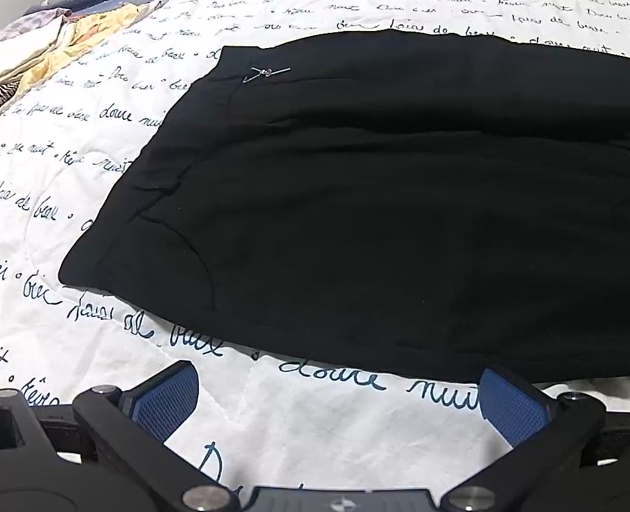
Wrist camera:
**Question:** The spot at pixel (332, 193) — depth?
**Answer:** 283 mm

**Question:** Give me the range from the camera to the spot at pixel (546, 8).
**Answer:** 473 mm

**Question:** what depth is the spot at pixel (539, 79) at
**Answer:** 338 mm

**Question:** Can you tell how far the spot at pixel (576, 424) is from the camera?
**Answer:** 77 mm

